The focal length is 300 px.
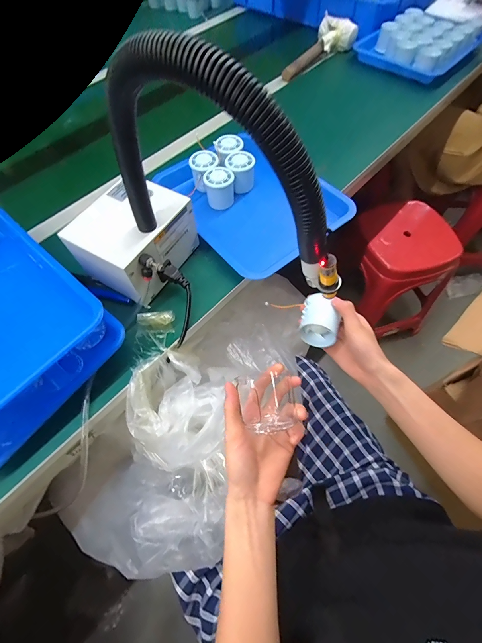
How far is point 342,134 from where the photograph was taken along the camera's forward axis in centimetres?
116.9

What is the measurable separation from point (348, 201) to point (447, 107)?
758 millimetres

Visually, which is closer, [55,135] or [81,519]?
[81,519]

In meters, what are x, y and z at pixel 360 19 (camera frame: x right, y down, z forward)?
(0.337, -0.851, 0.855)

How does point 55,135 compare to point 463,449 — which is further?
point 55,135

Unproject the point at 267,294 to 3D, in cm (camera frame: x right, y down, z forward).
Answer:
(5.8, -6.0, 66.9)

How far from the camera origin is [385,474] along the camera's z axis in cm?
51.0

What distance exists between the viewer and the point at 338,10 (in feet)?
2.93

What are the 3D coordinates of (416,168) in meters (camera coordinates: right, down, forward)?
(0.625, -0.543, 1.078)

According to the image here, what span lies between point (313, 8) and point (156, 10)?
60.0cm

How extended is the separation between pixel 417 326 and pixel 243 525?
45.24 inches

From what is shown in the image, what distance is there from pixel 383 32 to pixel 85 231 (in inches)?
39.36

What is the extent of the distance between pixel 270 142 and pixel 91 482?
640 mm

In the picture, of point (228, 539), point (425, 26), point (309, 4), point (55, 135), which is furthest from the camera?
point (55, 135)

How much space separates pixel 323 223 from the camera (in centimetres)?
27.4

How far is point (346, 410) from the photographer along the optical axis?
0.61 m

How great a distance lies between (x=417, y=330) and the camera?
4.046 ft

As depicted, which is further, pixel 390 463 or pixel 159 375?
pixel 390 463

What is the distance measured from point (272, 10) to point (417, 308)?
46.78 inches

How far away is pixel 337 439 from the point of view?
571 millimetres

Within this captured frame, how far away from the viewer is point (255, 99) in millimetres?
206

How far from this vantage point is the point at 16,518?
0.50 m

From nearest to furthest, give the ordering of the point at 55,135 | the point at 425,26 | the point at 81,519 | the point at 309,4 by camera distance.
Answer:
1. the point at 81,519
2. the point at 425,26
3. the point at 309,4
4. the point at 55,135
